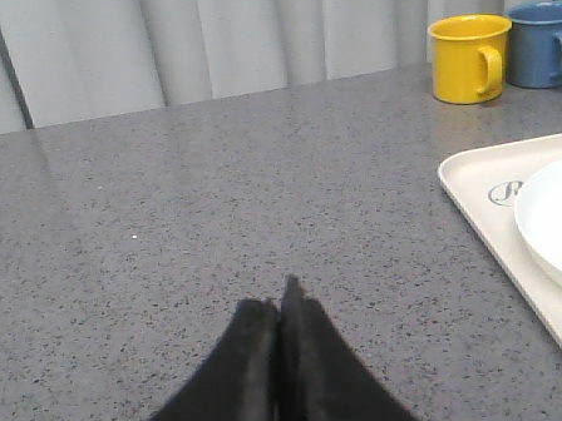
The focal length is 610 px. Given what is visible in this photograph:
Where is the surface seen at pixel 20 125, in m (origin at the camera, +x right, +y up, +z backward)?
(-0.299, 0.097, -0.711)

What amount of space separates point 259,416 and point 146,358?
0.956 ft

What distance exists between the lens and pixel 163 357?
0.35 metres

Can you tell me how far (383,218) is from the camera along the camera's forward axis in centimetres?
44.6

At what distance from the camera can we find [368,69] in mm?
724

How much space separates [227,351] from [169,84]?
652 millimetres

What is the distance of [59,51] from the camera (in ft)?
2.19

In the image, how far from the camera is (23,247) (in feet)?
1.58

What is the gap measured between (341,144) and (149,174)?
179 mm

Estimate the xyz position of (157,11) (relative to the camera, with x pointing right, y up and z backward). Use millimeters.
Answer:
(-135, 217, -673)

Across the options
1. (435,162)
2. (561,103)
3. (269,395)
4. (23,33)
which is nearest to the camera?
(269,395)

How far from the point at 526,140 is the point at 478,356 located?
0.770ft

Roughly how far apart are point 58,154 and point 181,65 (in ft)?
0.57

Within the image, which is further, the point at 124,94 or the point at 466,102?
the point at 124,94

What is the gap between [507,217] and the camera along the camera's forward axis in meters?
0.42

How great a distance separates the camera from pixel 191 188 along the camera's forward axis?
0.53m

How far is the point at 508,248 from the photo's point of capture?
392 millimetres

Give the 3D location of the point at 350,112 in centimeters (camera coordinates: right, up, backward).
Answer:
(7.2, 10.1, -63.1)

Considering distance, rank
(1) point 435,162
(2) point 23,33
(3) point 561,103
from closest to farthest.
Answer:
(1) point 435,162 < (3) point 561,103 < (2) point 23,33

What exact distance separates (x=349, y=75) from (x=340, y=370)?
2.175 ft

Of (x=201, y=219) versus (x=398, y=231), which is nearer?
(x=398, y=231)

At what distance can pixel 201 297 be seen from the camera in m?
0.40

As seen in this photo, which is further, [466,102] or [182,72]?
[182,72]
